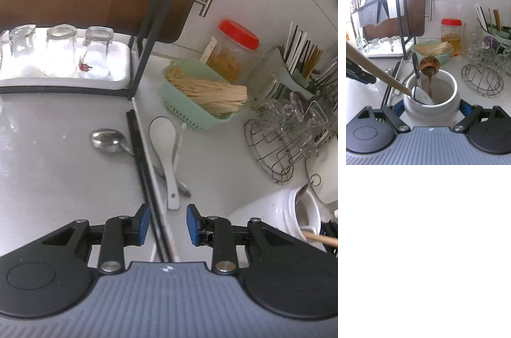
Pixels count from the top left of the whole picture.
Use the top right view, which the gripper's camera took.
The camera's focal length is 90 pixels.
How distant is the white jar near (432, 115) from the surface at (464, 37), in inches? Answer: 15.7 in
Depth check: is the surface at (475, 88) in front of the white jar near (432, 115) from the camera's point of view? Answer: No
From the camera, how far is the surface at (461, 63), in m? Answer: 0.374 m
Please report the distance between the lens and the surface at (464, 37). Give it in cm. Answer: 37.1 cm
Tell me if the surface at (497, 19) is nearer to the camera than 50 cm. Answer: Yes
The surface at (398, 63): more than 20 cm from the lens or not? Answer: Yes
